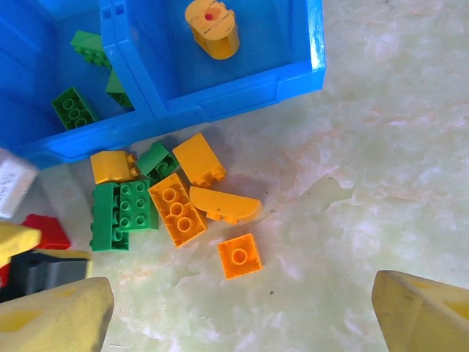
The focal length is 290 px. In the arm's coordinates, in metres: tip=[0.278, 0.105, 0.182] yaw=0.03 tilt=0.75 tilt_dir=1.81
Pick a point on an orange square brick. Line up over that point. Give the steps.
Orange square brick: pixel (239, 257)
Going straight down, the gripper lands at: (279, 272)
Gap right in the picture ≈ -0.032 m
Gap up in the picture ≈ 0.015 m
Picture right, in the arm's axes = (cos(yaw), sin(yaw)) = (cos(0.03), sin(0.03)) = (1.000, 0.030)
Picture up, in the arm's axes = (-sin(yaw), cos(yaw)) = (-0.030, 1.000)
Move = gap right × picture right + gap up × picture up = -0.032 × (1.000, 0.030) + 0.015 × (-0.030, 1.000) = (-0.032, 0.014) m
New position = tip + move = (0.278, 0.105) + (-0.032, 0.014) = (0.246, 0.119) m
Distance to move = √((-0.032)² + 0.014²) = 0.035 m
Lined up already (within 0.02 m)? 0.035 ≥ 0.02, so no
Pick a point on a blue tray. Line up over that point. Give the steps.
Blue tray: pixel (242, 84)
Going straight down, the gripper lands at: (279, 272)
Gap right in the picture ≈ -0.018 m
Gap up in the picture ≈ 0.157 m
Picture right, in the arm's axes = (cos(yaw), sin(yaw)) = (cos(0.03), sin(0.03)) = (1.000, 0.030)
Picture up, in the arm's axes = (-sin(yaw), cos(yaw)) = (-0.030, 1.000)
Move = gap right × picture right + gap up × picture up = -0.018 × (1.000, 0.030) + 0.157 × (-0.030, 1.000) = (-0.023, 0.156) m
New position = tip + move = (0.278, 0.105) + (-0.023, 0.156) = (0.255, 0.261) m
Distance to move = √((-0.023)² + 0.156²) = 0.158 m
Lined up already (within 0.02 m)? 0.158 ≥ 0.02, so no
